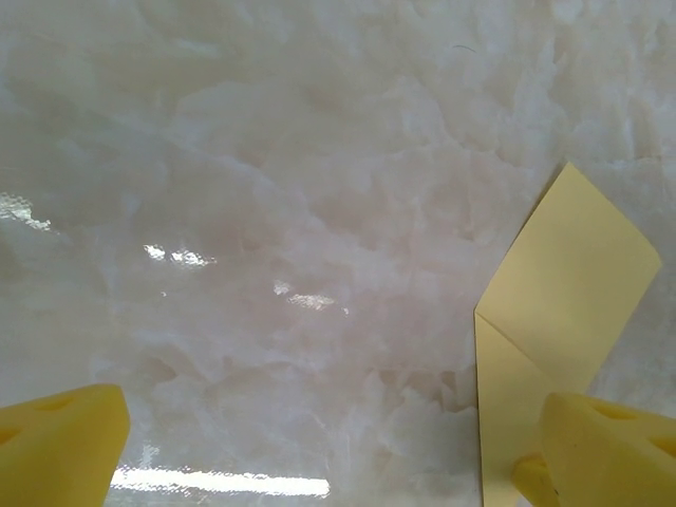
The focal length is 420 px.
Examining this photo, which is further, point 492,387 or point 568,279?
point 568,279

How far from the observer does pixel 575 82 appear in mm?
224

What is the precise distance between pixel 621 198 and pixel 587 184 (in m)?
0.036

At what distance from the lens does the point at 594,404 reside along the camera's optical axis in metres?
0.082

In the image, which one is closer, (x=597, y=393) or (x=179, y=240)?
(x=179, y=240)

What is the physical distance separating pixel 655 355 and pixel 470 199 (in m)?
0.217

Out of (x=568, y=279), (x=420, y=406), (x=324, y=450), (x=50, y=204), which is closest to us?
(x=50, y=204)

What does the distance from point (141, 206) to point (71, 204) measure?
0.064 ft

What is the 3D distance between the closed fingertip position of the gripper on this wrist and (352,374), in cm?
8.5

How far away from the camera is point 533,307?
228 millimetres

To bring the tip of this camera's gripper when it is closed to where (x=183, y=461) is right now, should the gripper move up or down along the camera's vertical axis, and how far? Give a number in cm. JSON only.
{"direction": "down", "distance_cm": 3.9}

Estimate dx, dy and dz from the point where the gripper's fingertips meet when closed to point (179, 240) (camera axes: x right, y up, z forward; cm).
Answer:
(-5.2, 4.0, 4.6)

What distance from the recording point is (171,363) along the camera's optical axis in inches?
5.61

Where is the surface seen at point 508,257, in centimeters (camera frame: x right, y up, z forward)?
(9.2, 0.0, 21.4)

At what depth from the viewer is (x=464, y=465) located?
8.46 inches

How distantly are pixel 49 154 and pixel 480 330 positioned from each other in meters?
0.193

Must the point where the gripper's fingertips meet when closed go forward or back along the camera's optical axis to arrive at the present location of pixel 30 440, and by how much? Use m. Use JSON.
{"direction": "back", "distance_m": 0.028}

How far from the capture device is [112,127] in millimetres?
127

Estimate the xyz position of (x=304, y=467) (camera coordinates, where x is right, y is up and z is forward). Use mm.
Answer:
(-11, -87, 171)

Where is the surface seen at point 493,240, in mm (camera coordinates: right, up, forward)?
(81, 8, 208)

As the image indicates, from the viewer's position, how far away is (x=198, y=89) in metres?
0.137

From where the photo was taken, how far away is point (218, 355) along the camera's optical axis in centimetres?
15.0

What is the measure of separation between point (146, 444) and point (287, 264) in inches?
3.11

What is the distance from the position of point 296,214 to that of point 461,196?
84mm

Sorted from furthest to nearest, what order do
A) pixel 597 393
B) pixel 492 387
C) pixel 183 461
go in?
pixel 597 393
pixel 492 387
pixel 183 461

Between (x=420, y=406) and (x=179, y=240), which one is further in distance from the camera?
(x=420, y=406)

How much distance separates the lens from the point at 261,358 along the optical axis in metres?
0.157
